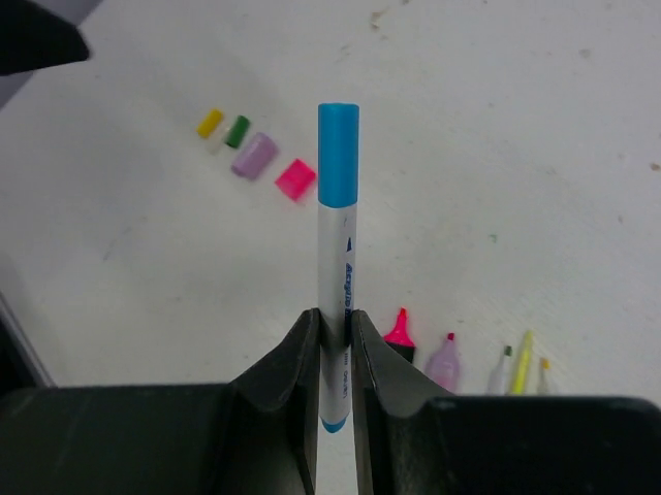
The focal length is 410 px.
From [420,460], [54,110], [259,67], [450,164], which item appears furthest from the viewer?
[54,110]

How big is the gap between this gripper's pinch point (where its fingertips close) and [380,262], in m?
0.184

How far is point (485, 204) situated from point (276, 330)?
0.648 feet

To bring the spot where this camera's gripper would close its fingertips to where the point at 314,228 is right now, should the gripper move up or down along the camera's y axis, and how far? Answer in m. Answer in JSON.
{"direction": "up", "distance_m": 0.040}

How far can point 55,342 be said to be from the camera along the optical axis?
0.392m

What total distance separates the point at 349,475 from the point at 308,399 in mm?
253

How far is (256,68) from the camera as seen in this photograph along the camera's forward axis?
0.400 meters

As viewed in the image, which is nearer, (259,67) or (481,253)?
(481,253)

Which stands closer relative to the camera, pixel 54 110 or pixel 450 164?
pixel 450 164

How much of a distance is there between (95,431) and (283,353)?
70 millimetres

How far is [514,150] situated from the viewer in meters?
0.322

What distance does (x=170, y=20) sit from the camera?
0.442 m

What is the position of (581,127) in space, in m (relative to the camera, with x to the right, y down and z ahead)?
(0.189, -0.099, 0.313)

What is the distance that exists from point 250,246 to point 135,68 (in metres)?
0.257

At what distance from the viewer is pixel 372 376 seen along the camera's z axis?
0.284 ft

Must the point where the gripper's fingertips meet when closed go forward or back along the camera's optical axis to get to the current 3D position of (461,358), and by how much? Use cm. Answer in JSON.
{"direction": "forward", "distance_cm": 15.0}

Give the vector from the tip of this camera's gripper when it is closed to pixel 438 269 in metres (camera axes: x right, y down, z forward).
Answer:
(0.079, -0.006, 0.167)

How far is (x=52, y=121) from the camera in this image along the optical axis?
1.494 ft

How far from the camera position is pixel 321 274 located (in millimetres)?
133

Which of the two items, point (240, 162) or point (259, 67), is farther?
point (259, 67)

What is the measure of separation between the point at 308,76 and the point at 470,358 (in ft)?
0.946

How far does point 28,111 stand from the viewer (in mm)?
467

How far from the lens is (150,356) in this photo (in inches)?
14.29

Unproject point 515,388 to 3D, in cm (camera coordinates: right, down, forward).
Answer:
(12.4, 9.4, 28.2)

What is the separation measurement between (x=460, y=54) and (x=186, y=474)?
39.1 centimetres

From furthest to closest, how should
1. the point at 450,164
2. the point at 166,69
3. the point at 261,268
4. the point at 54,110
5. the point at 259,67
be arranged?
1. the point at 54,110
2. the point at 166,69
3. the point at 259,67
4. the point at 261,268
5. the point at 450,164

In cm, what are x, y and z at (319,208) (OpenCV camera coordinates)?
(-0.6, -1.4, 12.6)
